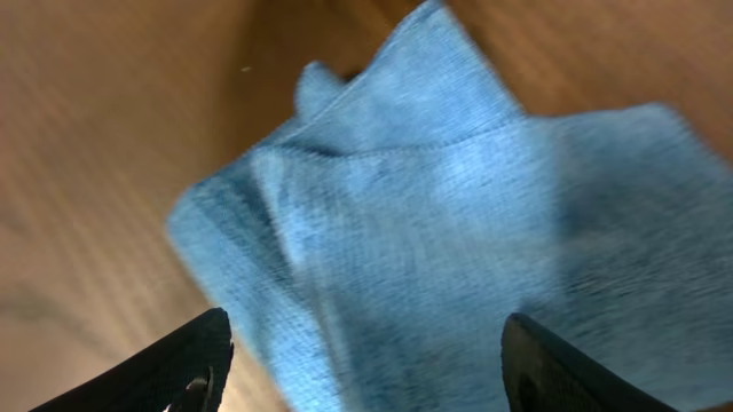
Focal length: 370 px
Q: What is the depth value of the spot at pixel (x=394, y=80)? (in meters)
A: approximately 0.129 m
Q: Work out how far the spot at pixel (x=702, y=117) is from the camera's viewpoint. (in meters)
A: approximately 0.173 m
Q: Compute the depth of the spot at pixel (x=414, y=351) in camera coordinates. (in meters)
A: approximately 0.112 m
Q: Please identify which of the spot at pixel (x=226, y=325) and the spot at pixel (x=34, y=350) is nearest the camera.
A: the spot at pixel (x=226, y=325)
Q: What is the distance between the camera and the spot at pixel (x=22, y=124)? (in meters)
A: approximately 0.183 m
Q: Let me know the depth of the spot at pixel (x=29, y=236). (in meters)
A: approximately 0.172 m
